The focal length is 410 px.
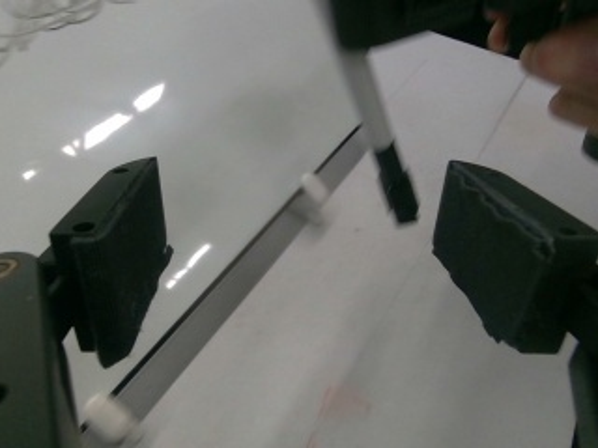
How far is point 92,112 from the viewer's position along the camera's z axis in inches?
7.62

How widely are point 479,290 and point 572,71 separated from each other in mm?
108

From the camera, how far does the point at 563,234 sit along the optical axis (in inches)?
3.14

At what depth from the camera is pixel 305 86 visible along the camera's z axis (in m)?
0.281

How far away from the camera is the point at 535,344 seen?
0.086 m

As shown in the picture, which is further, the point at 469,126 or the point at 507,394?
the point at 469,126

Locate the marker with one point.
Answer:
(367, 96)

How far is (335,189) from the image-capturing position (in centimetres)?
31.1

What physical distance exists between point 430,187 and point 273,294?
155 millimetres

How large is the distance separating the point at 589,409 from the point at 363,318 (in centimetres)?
18.0

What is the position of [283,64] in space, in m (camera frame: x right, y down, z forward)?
(-0.011, -0.107, 0.271)

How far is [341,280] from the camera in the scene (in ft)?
0.865

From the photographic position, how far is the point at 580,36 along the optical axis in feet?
0.487

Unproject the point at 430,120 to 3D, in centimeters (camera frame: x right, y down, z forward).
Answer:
(11.8, -9.4, 37.2)

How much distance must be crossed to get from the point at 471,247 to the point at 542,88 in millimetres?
404

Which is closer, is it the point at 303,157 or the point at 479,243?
the point at 479,243

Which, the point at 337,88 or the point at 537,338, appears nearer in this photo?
the point at 537,338

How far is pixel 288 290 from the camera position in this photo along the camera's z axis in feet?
0.838
